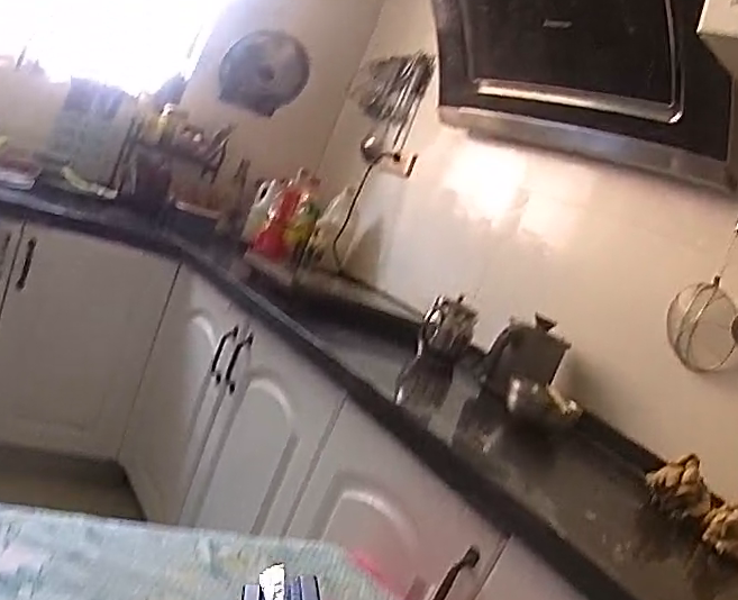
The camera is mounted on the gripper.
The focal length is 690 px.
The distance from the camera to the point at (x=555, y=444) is four feet.
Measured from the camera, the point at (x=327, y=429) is four feet away.
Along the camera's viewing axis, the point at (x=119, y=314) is five feet out.
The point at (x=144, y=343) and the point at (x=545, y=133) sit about four feet from each other.
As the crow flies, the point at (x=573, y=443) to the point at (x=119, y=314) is four feet.
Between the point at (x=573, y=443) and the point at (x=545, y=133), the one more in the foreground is the point at (x=573, y=443).
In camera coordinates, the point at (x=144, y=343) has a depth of six feet.
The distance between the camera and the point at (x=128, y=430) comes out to six feet.
